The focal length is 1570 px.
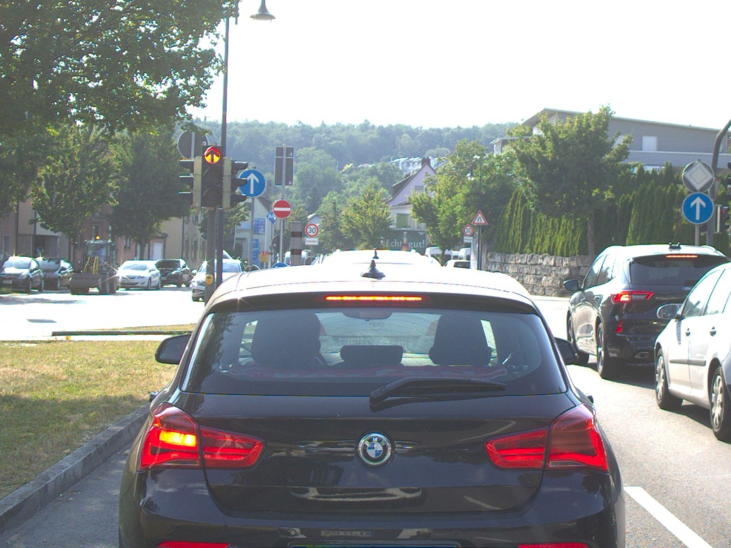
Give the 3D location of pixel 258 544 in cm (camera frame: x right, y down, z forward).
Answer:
(-33, 84, 490)

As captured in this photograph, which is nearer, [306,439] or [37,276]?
[306,439]

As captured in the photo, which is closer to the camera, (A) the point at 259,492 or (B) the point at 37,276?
(A) the point at 259,492

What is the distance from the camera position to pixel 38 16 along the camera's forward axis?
14944 millimetres

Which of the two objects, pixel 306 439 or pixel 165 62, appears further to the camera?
pixel 165 62

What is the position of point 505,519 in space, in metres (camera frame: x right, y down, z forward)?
(0.43, 0.76, 4.84)

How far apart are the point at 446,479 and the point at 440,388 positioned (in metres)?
0.49

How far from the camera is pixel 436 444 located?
16.0 ft

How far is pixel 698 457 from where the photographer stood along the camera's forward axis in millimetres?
11674

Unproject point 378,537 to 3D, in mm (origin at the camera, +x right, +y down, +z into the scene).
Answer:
(40, 807, 4826)

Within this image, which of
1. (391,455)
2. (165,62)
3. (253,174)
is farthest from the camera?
(253,174)

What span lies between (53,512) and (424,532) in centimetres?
453

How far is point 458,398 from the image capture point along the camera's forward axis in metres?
4.94

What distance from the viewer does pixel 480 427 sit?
4889mm

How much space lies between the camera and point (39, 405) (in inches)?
547

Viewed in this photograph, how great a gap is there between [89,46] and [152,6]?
0.85 m

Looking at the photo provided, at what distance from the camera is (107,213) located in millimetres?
79521

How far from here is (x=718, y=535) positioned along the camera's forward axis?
336 inches

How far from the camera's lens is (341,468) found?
16.0 ft

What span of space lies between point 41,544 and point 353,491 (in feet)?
11.7

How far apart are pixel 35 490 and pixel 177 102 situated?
8.86m

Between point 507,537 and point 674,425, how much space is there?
365 inches

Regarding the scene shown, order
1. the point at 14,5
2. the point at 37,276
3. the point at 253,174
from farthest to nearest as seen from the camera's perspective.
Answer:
the point at 37,276 → the point at 253,174 → the point at 14,5
